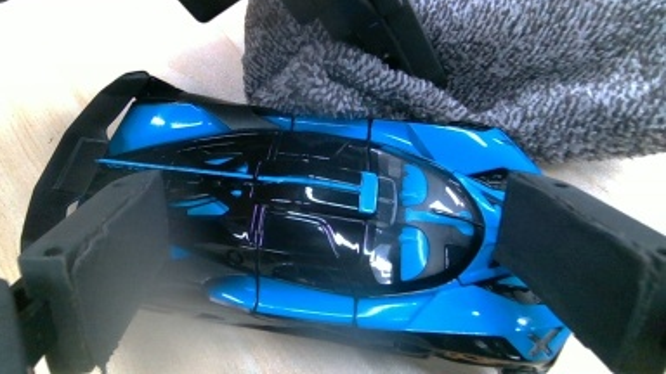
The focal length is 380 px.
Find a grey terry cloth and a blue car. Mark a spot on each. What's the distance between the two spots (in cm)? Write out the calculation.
Grey terry cloth: at (547, 32), depth ~ 11.2 cm
Blue car: at (335, 213), depth ~ 9.4 cm
Gap across the image ~ 8.4 cm
Depth gap = 11.2 - 9.4 = 1.8 cm
Total distance = sqrt(gap across the image**2 + depth gap**2) = sqrt(8.4**2 + 1.8**2) = 8.6 cm
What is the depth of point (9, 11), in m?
0.20
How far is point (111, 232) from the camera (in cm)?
6.5
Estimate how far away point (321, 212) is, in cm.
9.4
